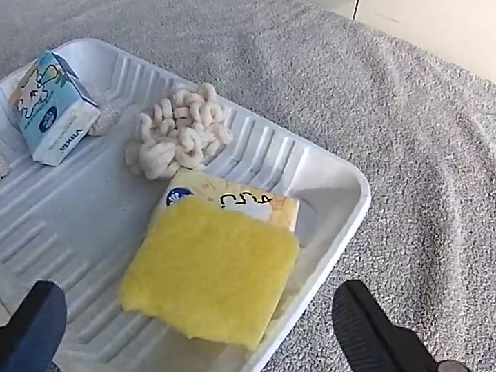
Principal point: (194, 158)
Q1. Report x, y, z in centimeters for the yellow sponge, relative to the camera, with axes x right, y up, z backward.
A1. 0.6, -4.3, -17.5

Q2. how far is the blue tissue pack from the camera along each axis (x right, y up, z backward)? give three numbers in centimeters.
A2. -9.4, 3.7, -26.4

